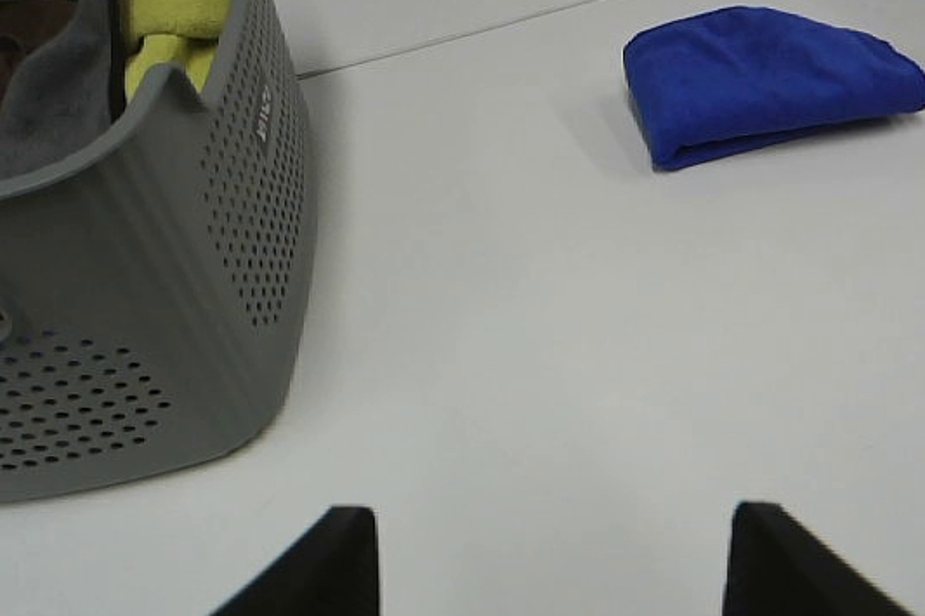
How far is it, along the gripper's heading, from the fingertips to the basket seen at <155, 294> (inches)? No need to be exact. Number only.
9
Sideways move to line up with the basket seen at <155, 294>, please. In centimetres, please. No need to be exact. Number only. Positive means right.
-16
